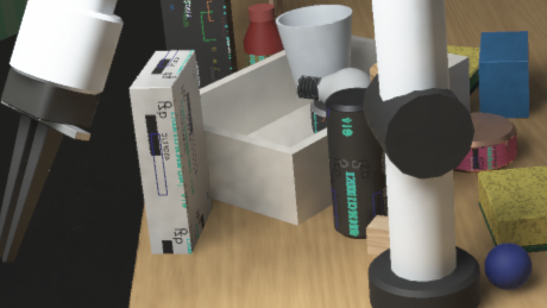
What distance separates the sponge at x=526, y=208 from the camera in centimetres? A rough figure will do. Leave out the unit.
115

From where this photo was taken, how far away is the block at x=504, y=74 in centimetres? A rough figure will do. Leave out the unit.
142

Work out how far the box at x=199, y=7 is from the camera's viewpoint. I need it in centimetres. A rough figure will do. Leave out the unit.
144

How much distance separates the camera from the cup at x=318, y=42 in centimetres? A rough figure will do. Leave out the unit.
138

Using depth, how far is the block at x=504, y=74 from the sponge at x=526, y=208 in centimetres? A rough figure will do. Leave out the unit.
30

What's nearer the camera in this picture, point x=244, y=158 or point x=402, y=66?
point x=402, y=66

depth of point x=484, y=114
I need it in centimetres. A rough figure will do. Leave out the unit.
136

